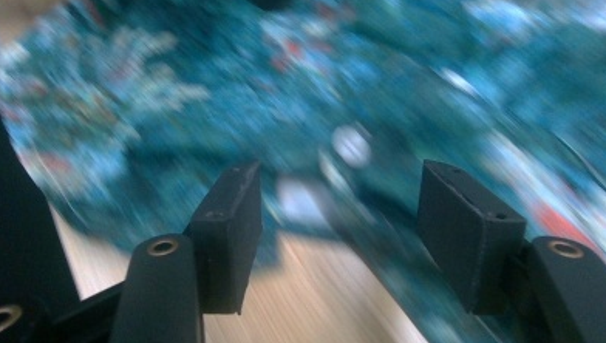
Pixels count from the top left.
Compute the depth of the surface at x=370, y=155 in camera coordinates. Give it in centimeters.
15.0
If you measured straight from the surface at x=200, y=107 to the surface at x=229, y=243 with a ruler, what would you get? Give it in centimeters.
11.2
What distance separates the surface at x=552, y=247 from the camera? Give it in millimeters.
65
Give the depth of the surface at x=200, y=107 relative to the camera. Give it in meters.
0.168
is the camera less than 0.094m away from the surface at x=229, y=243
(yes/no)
Yes.
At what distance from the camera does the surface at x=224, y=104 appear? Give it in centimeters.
16.8
